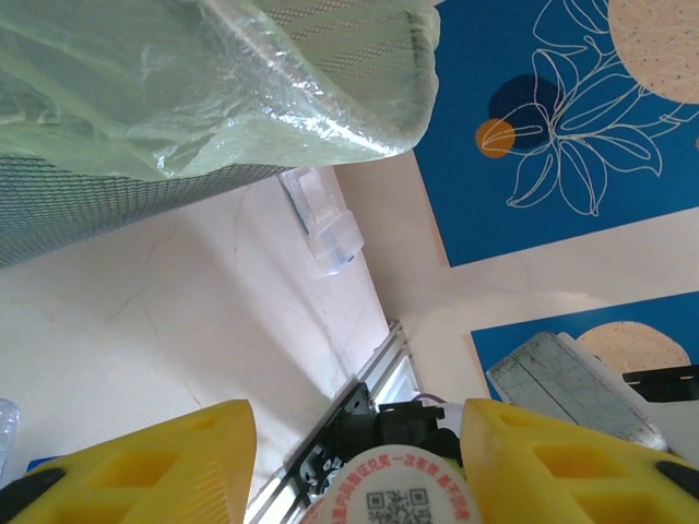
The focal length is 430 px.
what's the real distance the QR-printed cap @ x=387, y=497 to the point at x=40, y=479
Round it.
Roughly 5 cm.
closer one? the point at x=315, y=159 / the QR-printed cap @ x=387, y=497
The QR-printed cap @ x=387, y=497.
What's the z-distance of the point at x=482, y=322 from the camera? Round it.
Roughly 77 cm.
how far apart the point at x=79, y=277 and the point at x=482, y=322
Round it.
Roughly 64 cm.
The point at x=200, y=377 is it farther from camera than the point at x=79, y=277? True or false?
True.
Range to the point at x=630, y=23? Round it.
Roughly 58 cm.
